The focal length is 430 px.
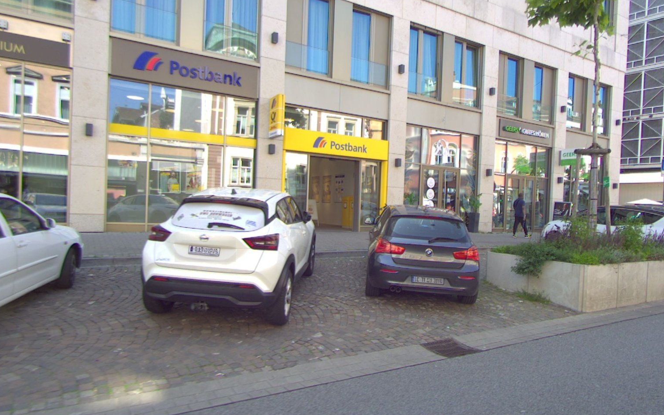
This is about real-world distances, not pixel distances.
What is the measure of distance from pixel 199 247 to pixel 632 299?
7443 millimetres

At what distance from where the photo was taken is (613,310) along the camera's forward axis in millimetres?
6794

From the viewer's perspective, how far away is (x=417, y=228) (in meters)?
6.25

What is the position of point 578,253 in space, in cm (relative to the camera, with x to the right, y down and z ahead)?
(402, 72, 687)

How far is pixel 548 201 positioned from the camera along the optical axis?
2048 cm

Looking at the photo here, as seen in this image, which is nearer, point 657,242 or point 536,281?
point 536,281

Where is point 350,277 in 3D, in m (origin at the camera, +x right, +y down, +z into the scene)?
(0.35, 1.25, 8.01)

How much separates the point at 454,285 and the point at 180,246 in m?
3.70

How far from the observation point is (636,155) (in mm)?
37858

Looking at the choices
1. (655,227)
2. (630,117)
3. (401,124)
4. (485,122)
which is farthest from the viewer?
(630,117)

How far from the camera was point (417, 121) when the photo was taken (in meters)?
16.5

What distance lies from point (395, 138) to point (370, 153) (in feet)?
4.10

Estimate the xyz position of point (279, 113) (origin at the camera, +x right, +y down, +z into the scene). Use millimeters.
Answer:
(-1554, -2665, 12668)

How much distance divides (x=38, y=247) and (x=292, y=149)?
9128 millimetres

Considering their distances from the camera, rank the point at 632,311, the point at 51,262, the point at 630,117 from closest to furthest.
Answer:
the point at 51,262, the point at 632,311, the point at 630,117

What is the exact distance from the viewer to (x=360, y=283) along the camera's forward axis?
24.7ft

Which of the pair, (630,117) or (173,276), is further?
(630,117)

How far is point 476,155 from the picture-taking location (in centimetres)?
1802

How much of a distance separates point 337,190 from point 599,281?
513 inches

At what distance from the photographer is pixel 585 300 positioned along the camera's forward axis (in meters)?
6.67

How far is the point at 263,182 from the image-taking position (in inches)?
525

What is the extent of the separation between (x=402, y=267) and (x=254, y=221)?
230 cm

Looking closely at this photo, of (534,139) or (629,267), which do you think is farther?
(534,139)
